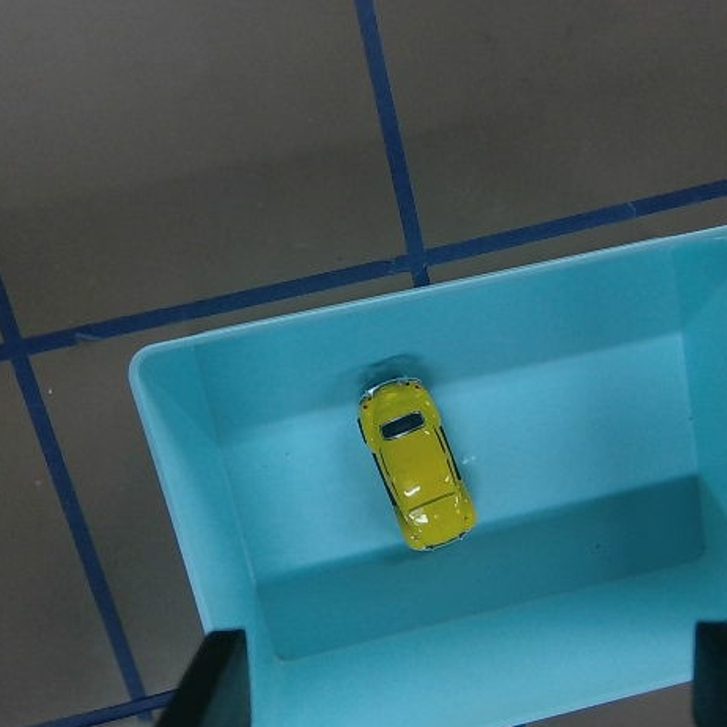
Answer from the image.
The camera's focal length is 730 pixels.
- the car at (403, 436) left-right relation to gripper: left
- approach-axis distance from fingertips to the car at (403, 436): 26.5cm
